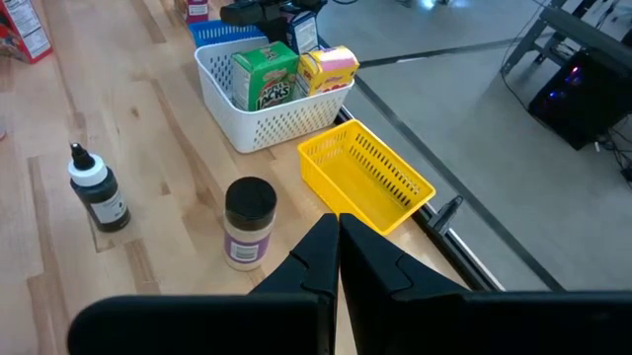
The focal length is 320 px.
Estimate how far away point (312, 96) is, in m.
0.433
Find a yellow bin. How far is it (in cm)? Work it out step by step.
Position in the image: (369, 186)
Edges: (314, 137), (405, 218)
Size in the image = sqrt((405 - 314)**2 + (218 - 137)**2) = 122 px
Physical size ~ 16.1 cm
Distance from the camera = focal length * physical size / size in the image = 320 * 16.1 / 122 = 42.2 cm
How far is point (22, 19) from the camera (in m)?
0.433
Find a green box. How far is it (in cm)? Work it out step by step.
Position in the image: (264, 65)
Edges: (233, 76), (294, 76)
Size in the image = 294 - 233 = 61 px
Physical size ~ 7.9 cm
Distance from the camera = focal length * physical size / size in the image = 320 * 7.9 / 61 = 41.4 cm
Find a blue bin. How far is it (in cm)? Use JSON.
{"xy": [213, 33], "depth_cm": 52.9}
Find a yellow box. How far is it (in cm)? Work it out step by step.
Position in the image: (328, 65)
Edges: (297, 77), (358, 62)
Size in the image = sqrt((358 - 297)**2 + (77 - 62)**2) = 63 px
Physical size ~ 8.3 cm
Distance from the camera = focal length * physical size / size in the image = 320 * 8.3 / 63 = 42.2 cm
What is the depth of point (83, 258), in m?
0.321
